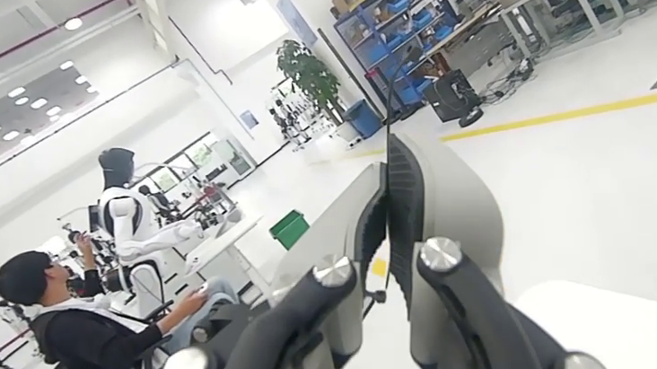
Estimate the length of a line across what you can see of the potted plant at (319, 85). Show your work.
Actual span: about 122.5 cm
Opposite edges: (280, 46), (343, 109)
Span in pixels = sqrt((343 - 280)^2 + (109 - 46)^2) = 89 px
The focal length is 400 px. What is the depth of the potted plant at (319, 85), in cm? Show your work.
Distance from the camera = focal length * actual span / span in pixels = 400 * 122.5 / 89 = 550.6 cm
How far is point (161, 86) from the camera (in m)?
6.42
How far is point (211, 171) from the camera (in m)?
6.21
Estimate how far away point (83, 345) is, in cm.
166.5
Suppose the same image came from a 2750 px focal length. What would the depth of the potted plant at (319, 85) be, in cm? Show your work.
Distance from the camera = focal length * actual span / span in pixels = 2750 * 122.5 / 89 = 3785.1 cm
